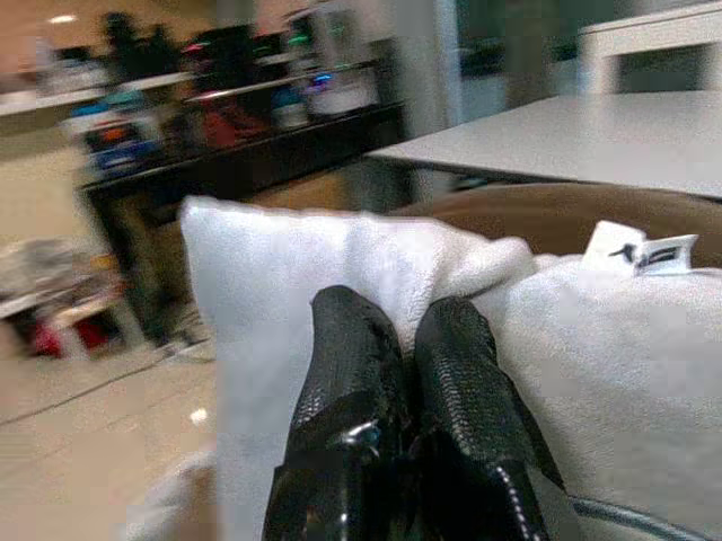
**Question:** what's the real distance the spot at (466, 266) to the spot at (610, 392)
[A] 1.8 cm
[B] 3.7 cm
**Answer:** [B]

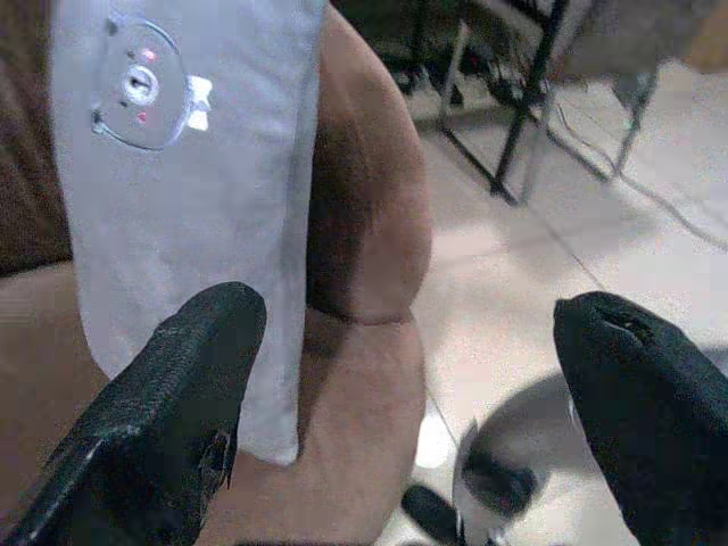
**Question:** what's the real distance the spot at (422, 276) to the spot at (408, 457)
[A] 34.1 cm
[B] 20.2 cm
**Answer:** [B]

